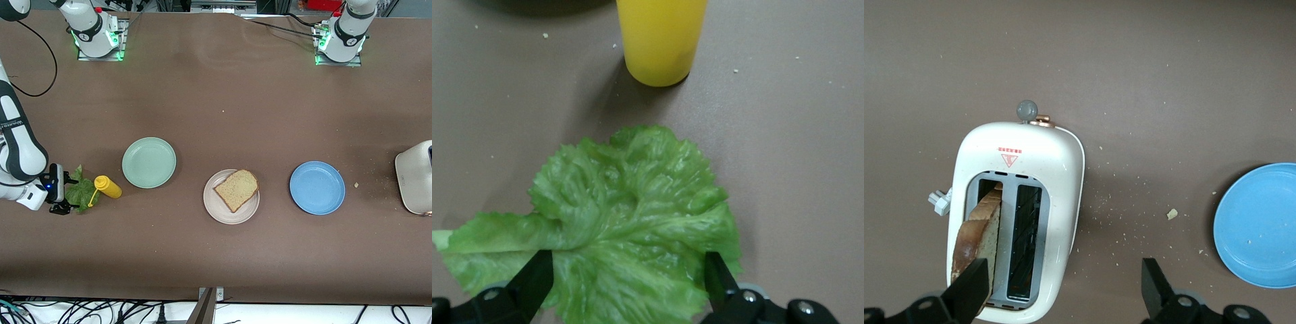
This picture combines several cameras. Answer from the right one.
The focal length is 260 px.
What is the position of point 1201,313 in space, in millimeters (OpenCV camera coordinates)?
(45, 56, 98)

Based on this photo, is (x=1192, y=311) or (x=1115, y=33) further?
(x=1115, y=33)

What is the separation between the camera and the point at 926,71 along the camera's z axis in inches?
16.58

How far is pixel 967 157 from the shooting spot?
0.27m

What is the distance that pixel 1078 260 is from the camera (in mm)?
444

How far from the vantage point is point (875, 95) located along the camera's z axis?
1.409ft

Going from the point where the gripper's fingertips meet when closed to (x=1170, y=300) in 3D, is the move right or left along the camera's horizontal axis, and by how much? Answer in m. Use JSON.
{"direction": "right", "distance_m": 0.047}

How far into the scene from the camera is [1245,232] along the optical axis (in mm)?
417

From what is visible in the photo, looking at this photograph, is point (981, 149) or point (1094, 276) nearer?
point (981, 149)

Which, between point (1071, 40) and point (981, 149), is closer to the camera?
point (981, 149)

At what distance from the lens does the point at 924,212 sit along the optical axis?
448 mm

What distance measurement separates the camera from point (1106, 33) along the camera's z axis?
0.40 metres

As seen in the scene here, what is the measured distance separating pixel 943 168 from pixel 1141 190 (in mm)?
331

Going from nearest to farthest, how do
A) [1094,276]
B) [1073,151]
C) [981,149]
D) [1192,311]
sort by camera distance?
[1192,311] < [981,149] < [1073,151] < [1094,276]

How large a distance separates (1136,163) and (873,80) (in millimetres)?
452

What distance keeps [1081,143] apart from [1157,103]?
0.14 m

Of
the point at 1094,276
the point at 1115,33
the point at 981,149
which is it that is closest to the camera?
the point at 981,149

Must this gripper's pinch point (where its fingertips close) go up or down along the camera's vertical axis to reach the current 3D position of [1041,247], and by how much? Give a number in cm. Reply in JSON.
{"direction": "down", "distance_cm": 2.4}

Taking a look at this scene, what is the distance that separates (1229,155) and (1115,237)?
0.23 meters

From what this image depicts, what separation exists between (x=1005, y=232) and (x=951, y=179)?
0.714 ft

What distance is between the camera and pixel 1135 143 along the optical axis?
418mm

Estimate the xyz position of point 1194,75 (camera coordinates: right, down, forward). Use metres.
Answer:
(0.173, -0.138, 0.402)

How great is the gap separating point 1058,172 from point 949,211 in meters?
0.27

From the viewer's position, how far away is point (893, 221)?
0.45 m

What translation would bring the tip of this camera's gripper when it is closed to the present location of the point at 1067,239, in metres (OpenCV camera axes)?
(-0.006, 0.019, 0.120)

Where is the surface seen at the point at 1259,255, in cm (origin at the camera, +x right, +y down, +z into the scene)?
(28.7, 14.6, 42.1)

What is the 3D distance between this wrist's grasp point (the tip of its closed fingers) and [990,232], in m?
0.12
